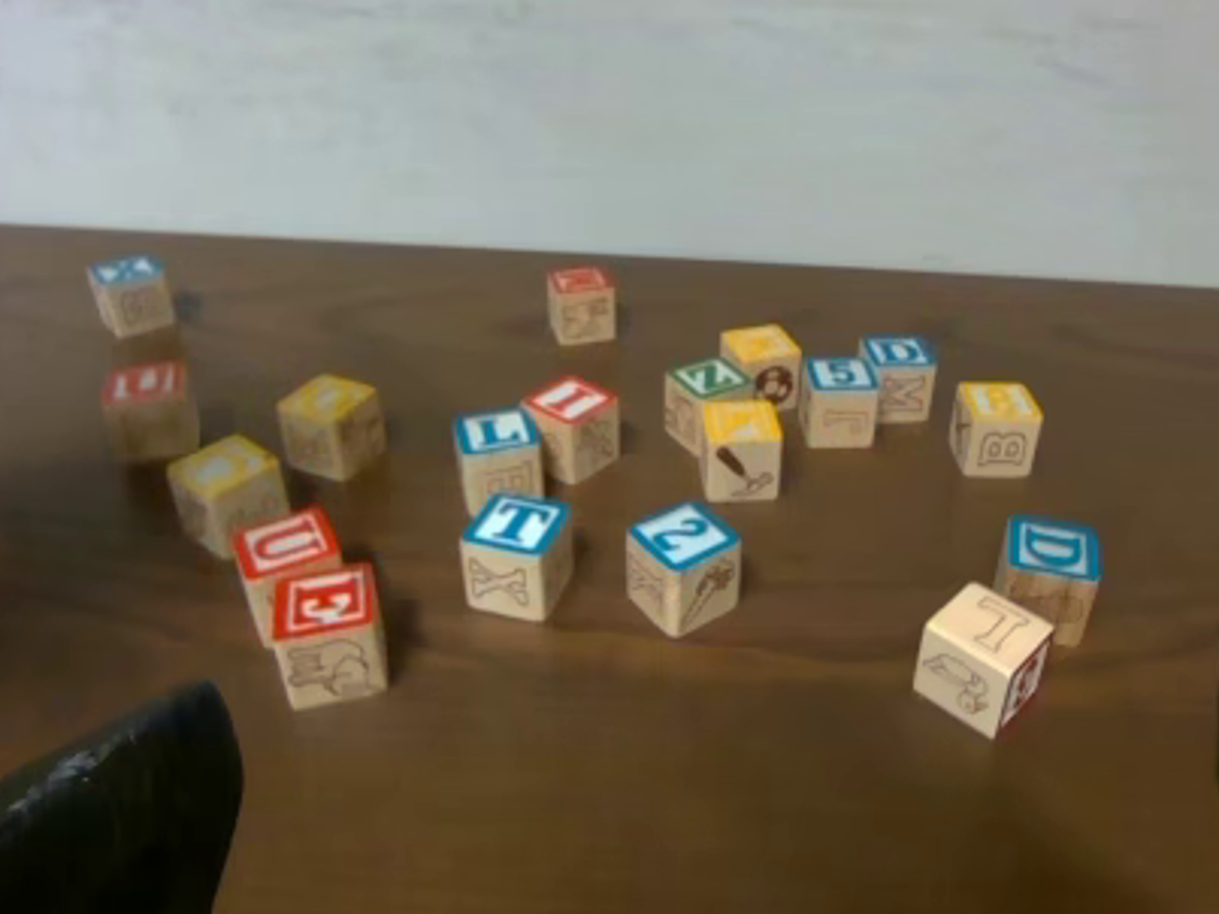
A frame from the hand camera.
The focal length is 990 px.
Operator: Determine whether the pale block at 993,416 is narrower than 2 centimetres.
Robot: No.
